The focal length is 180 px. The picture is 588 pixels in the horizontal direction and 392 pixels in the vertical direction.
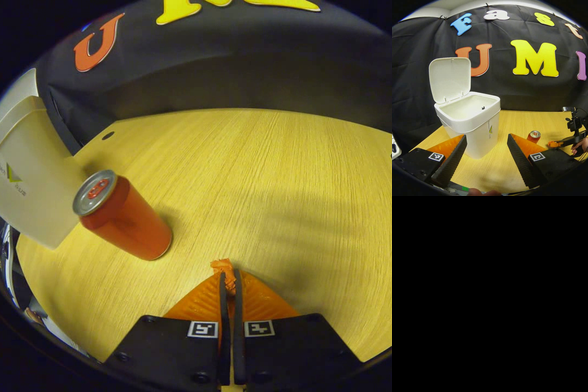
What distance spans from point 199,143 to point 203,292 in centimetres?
27.6

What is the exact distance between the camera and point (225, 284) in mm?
115

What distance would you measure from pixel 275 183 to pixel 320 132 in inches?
7.39

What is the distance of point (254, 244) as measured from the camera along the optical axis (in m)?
0.165

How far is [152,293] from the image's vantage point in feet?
0.530

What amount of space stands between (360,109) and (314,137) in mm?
177

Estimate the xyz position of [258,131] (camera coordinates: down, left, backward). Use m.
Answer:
(-0.140, -0.112, -0.293)

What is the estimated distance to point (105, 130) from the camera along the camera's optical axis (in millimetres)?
601

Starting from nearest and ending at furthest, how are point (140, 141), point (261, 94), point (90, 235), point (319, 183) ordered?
point (319, 183)
point (90, 235)
point (261, 94)
point (140, 141)

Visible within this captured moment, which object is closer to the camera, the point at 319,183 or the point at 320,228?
the point at 320,228

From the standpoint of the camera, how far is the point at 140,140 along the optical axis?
397 mm

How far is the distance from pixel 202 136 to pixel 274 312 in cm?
33.1

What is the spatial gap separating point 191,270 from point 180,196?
0.376 feet

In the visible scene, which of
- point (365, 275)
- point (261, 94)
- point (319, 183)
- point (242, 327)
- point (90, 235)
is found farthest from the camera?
point (261, 94)

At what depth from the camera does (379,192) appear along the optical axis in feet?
0.459

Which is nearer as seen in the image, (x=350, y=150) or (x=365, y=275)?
(x=365, y=275)

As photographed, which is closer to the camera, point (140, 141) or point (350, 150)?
point (350, 150)

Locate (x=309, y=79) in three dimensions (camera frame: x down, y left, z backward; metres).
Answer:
(-0.275, -0.207, -0.218)

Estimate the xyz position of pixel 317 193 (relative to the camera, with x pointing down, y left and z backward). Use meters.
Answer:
(-0.004, -0.148, -0.177)

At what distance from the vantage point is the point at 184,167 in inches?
10.86

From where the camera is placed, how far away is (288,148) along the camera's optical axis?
242 mm

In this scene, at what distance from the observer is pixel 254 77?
273 millimetres

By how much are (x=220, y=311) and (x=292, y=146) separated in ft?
0.906
